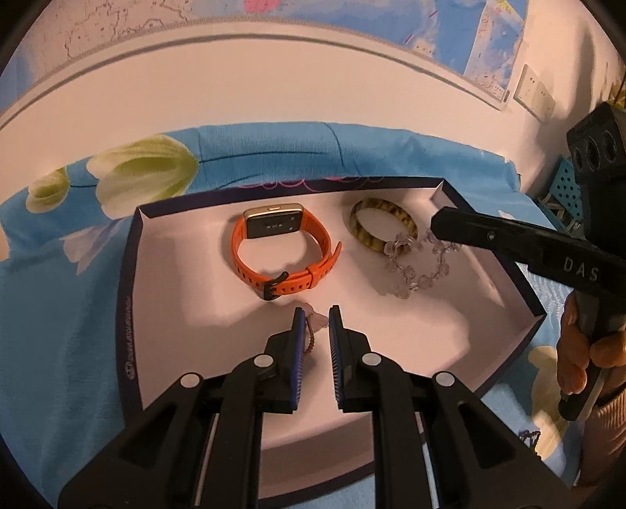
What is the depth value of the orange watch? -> 165mm.
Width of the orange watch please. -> 67mm.
